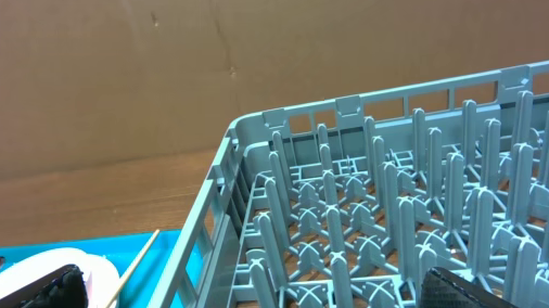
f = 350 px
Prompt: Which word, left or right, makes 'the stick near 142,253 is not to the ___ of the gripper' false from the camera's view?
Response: left

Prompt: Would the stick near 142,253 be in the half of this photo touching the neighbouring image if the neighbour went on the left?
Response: yes

